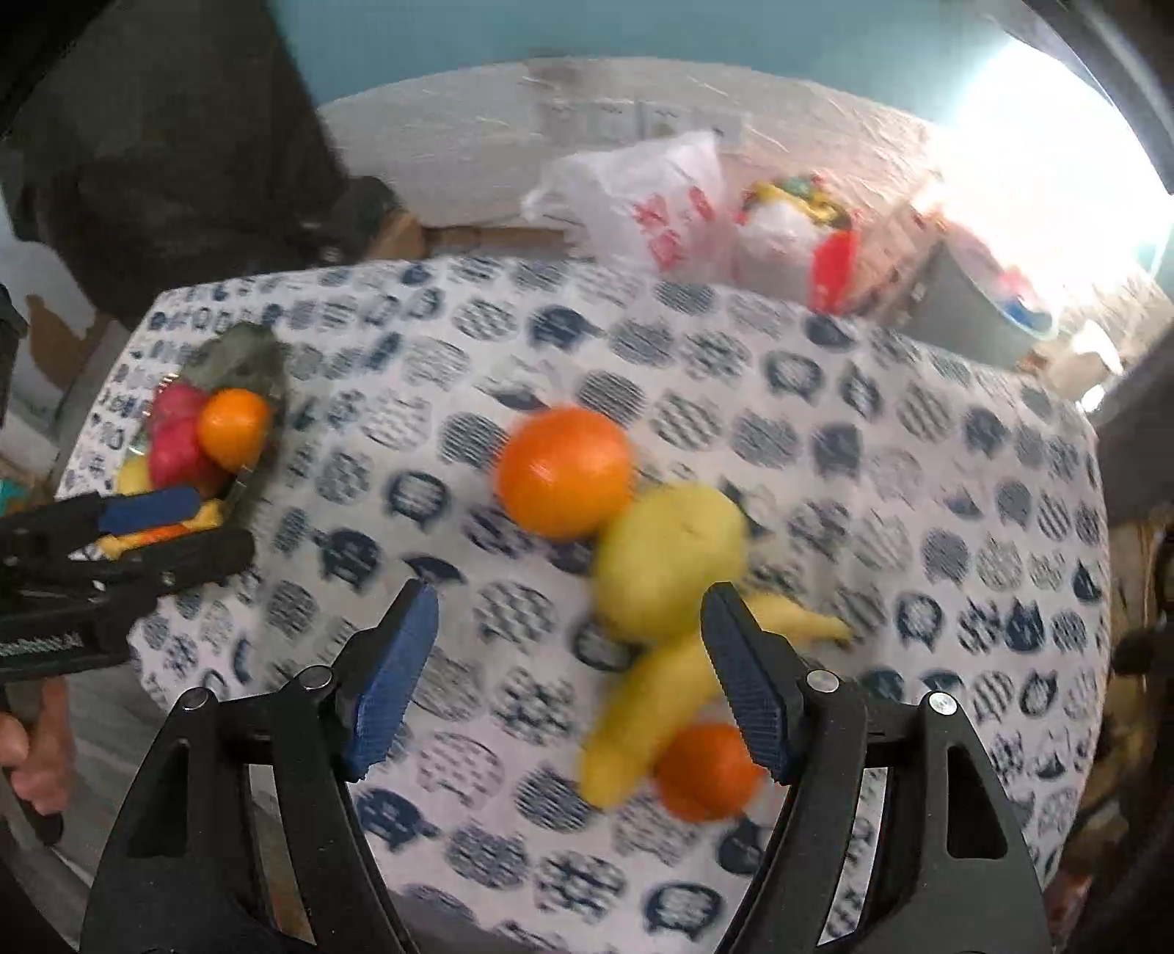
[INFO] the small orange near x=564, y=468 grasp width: 6 cm
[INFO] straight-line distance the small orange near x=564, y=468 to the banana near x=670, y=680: 11 cm
